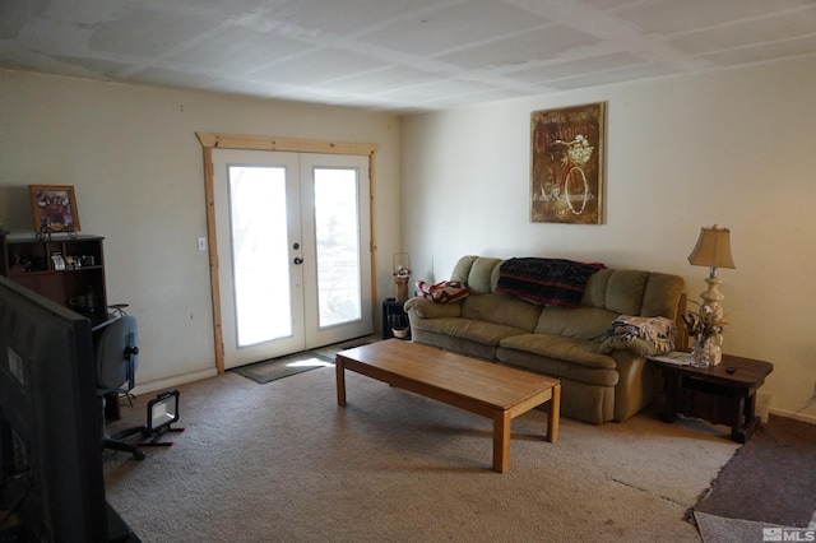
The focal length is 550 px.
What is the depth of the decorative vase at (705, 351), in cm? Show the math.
Edge pixels: (707, 338), (707, 367)
Real size ~ 19.2 cm
Apparent size = 367 - 338 = 29 px
Depth = focal length * real size / apparent size = 550 * 19.2 / 29 = 364.1 cm
